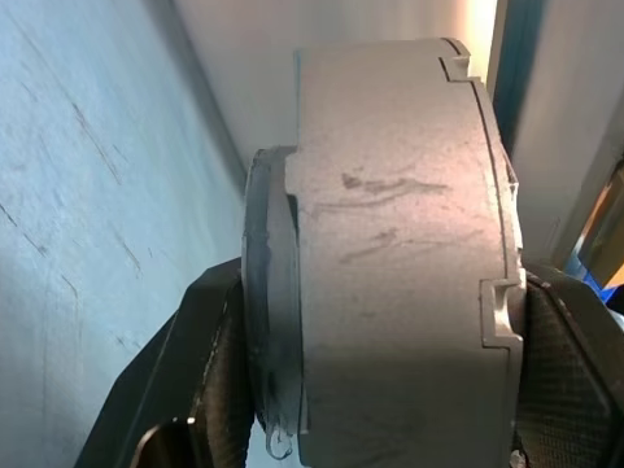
the spot at pixel (x=432, y=402) distance to camera: 3.0 in
estimated depth of the grey housing at (x=398, y=280): 2.9 in
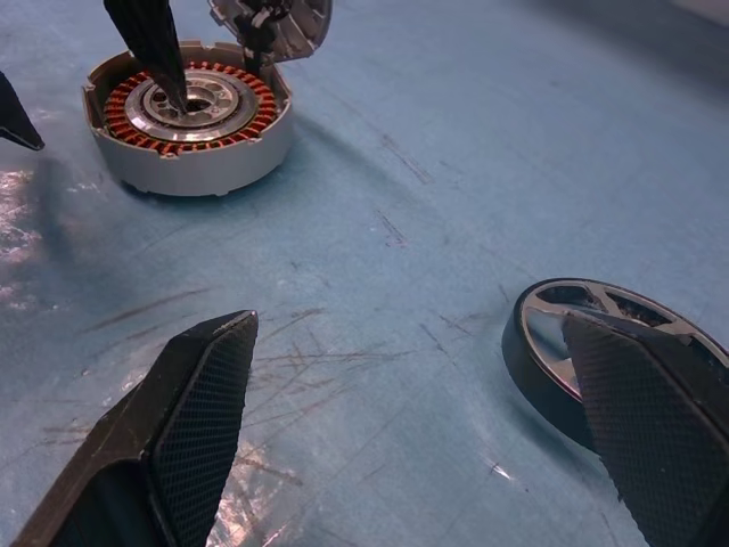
the wheel at (x=532, y=361) distance to camera: 6.3 in
estimated depth of the spot at pixel (x=502, y=419): 6.7 in
